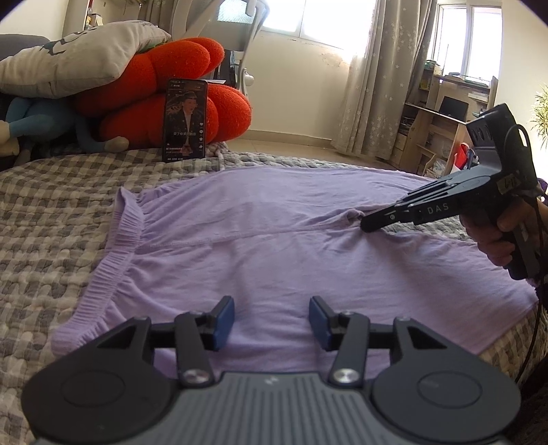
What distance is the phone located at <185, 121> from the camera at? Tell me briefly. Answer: 390 millimetres.
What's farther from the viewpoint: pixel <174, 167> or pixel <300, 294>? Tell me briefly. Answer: Pixel <174, 167> is deeper.
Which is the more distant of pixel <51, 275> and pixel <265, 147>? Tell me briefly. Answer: The farther one is pixel <265, 147>.
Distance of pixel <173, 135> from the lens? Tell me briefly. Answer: Somewhere near 385 millimetres.
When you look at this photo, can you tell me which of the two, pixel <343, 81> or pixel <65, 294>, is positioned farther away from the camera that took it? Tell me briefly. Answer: Pixel <343, 81>, I'd say.
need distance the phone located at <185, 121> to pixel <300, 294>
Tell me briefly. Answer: Around 366 millimetres.
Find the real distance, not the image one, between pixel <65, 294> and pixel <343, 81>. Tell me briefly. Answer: It's about 2629 millimetres.
